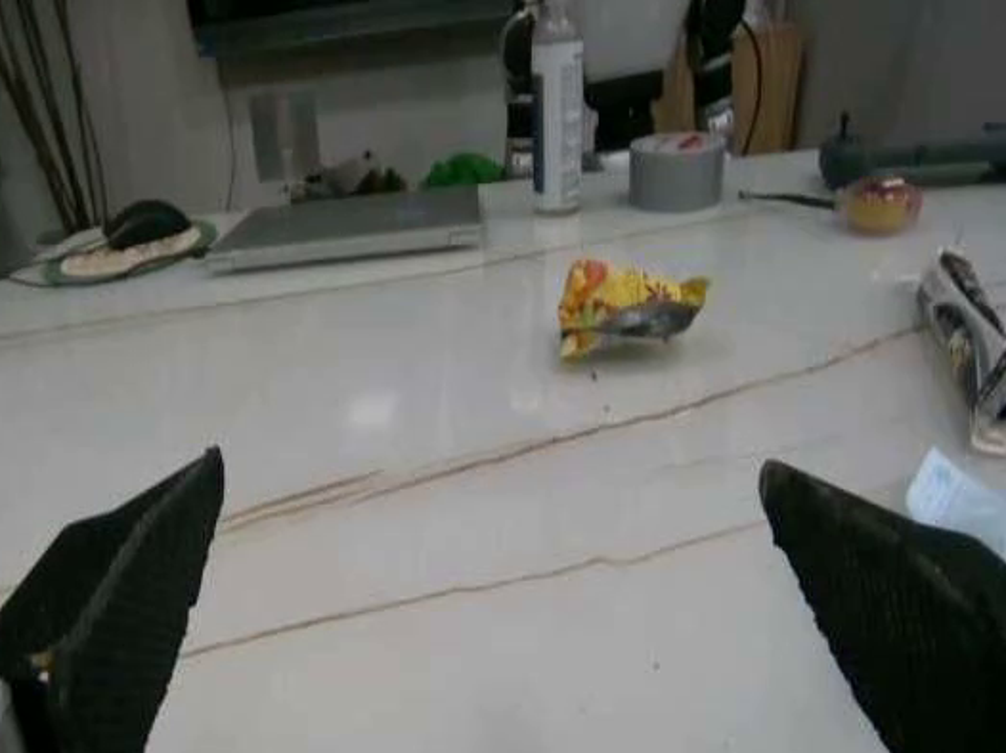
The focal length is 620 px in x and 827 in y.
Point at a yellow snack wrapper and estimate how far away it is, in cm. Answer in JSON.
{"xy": [607, 304], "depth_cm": 44.9}
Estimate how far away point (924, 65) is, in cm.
123.3
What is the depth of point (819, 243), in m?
0.567
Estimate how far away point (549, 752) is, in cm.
22.1
